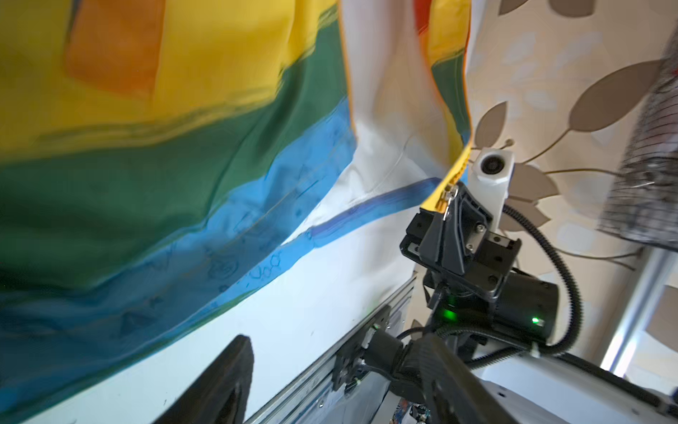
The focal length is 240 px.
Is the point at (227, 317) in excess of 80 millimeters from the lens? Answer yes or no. Yes
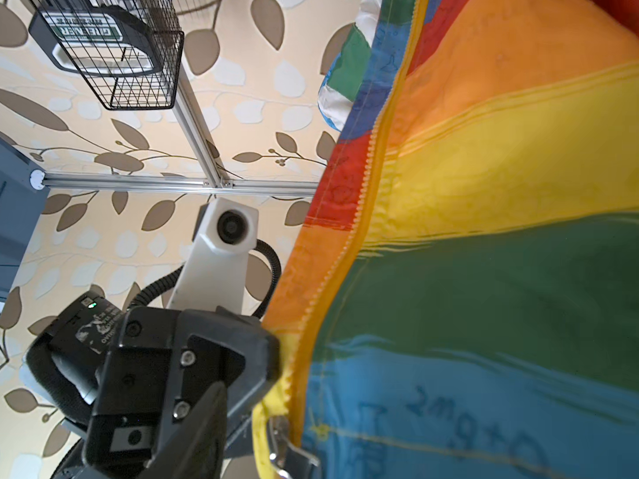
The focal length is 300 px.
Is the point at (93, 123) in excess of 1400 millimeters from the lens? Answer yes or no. No
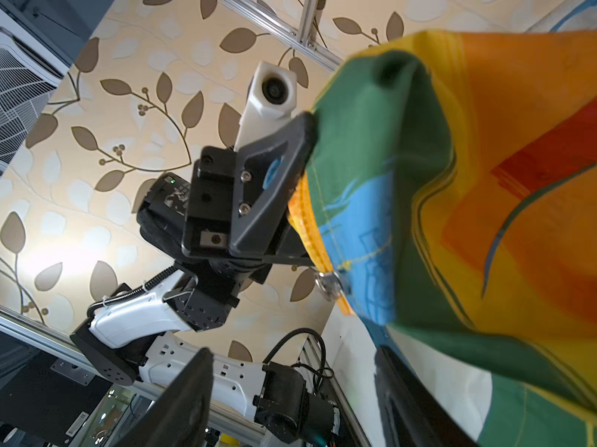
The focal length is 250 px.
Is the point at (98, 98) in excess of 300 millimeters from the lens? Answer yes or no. Yes
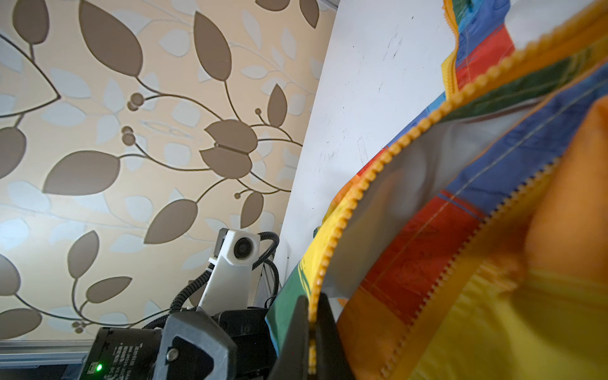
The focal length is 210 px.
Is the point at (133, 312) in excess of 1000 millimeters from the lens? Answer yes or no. No
